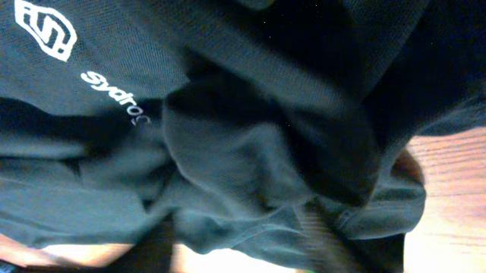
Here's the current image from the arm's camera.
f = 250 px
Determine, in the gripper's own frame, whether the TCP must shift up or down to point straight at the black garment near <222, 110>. Up.
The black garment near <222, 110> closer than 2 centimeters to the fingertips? No.
